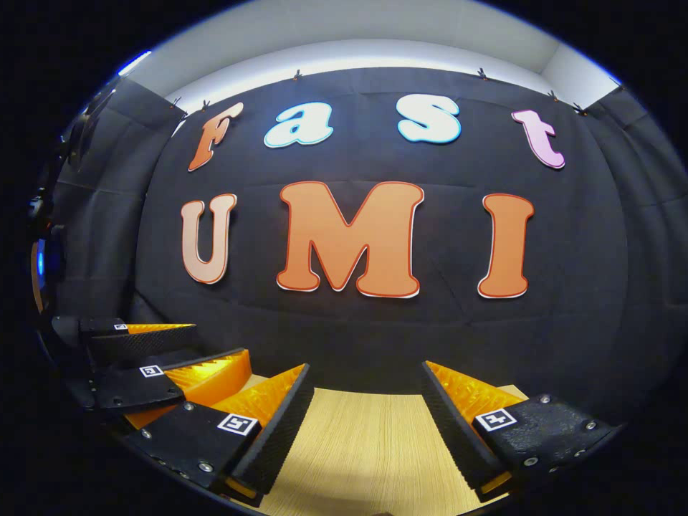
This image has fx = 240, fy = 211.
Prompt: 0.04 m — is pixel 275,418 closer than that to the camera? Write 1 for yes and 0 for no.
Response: 0

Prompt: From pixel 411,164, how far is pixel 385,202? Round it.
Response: Close to 0.14 m.

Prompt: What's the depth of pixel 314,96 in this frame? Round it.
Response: Somewhere near 0.59 m.

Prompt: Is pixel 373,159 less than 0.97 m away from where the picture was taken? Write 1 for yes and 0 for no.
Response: 1

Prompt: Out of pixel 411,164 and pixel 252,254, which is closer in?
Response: Pixel 411,164 sits closer.

